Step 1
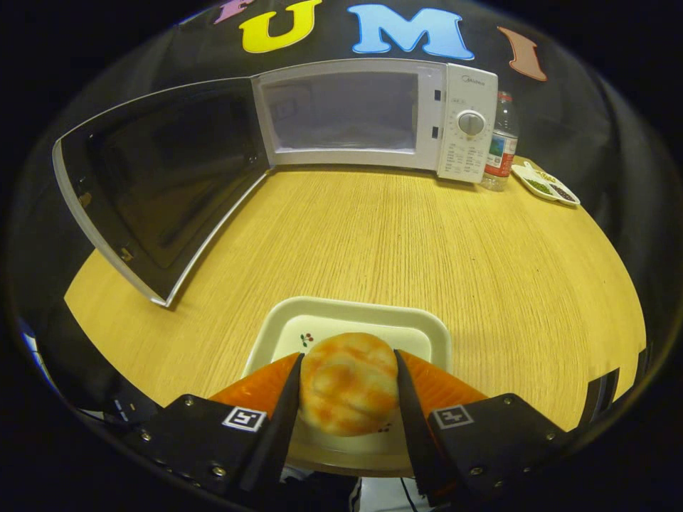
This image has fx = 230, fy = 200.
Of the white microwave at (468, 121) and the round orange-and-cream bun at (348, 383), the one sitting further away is the white microwave.
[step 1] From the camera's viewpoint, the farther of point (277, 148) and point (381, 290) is point (277, 148).
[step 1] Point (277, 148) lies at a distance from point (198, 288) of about 303 mm.
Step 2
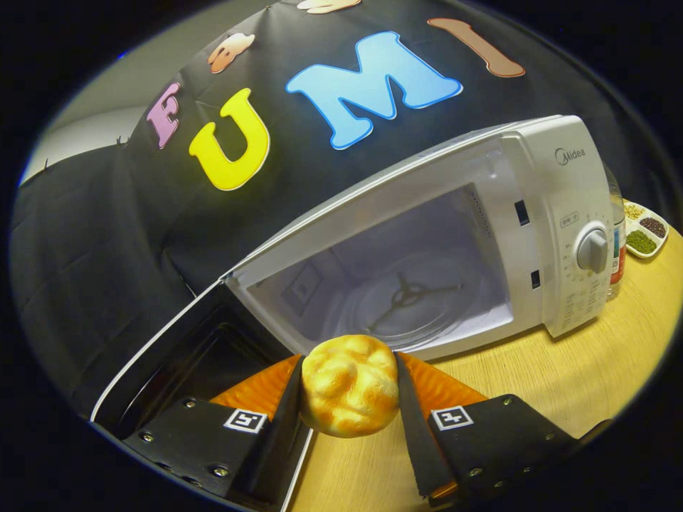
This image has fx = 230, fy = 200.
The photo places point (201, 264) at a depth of 772 mm.
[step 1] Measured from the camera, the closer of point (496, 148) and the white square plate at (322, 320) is the white square plate at (322, 320).
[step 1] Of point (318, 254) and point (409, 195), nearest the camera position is point (318, 254).
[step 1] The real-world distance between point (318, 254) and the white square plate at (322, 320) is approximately 91 mm.
